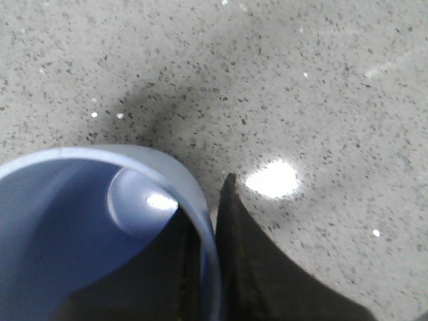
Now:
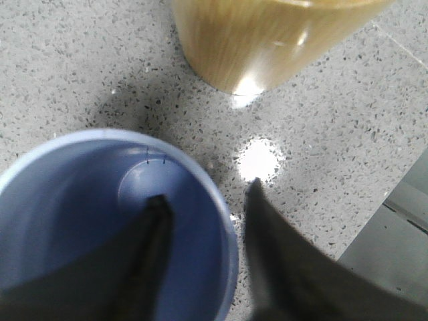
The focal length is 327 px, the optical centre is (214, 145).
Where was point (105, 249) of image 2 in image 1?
on the gripper
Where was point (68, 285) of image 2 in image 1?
on the gripper
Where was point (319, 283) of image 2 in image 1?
on the gripper
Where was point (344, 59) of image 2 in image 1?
out of view
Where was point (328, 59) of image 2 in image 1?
out of view
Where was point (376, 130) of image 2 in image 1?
out of view
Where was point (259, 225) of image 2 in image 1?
on the gripper
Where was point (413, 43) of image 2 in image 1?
out of view
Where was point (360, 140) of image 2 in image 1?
out of view
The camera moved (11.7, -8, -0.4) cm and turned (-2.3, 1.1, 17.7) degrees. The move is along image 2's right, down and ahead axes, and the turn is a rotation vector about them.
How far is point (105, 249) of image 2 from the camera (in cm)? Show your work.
Same point in image 1: it moves with the camera, so can't triangulate
Estimated depth ≈ 8.2 cm
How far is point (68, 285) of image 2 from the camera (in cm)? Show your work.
Same point in image 1: it moves with the camera, so can't triangulate
Estimated depth ≈ 6.5 cm
